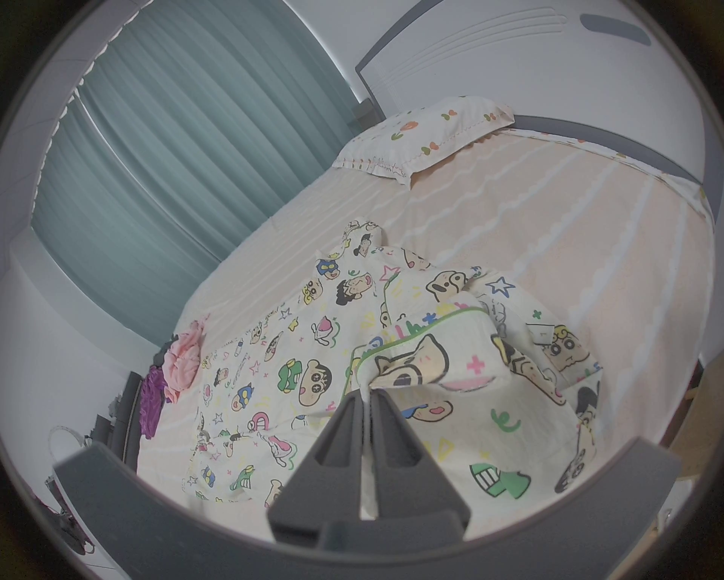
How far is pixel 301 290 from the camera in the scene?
1.128 ft

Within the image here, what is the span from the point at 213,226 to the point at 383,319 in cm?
167.9

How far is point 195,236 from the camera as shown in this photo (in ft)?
4.105

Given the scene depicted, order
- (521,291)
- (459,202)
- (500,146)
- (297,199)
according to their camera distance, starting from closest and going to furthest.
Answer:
(521,291)
(459,202)
(500,146)
(297,199)

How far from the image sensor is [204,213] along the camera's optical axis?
119.0 cm

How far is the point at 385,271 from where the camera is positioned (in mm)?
229

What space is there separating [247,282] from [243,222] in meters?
1.059

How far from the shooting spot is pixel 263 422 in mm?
218

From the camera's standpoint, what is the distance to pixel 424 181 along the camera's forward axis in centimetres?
37.6

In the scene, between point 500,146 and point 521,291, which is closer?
point 521,291

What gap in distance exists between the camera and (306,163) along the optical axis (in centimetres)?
127.0

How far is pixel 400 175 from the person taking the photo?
396 mm

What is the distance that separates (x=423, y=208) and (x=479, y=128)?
1.096 ft

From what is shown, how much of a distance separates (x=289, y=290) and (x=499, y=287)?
36.0 cm

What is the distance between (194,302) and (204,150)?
106.0 cm

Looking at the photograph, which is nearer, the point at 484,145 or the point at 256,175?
the point at 484,145

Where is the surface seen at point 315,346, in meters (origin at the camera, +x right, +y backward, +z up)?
(-0.062, -0.251, -0.076)

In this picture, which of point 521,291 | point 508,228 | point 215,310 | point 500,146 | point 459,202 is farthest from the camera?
point 215,310

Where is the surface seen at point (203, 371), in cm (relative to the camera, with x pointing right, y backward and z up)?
(-39.9, -38.6, -20.5)

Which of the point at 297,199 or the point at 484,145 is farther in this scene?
the point at 297,199

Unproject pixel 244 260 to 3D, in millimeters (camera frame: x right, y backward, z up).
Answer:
(-534, -801, 133)

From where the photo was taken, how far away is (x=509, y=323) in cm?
13.5

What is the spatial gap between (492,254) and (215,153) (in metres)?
1.693
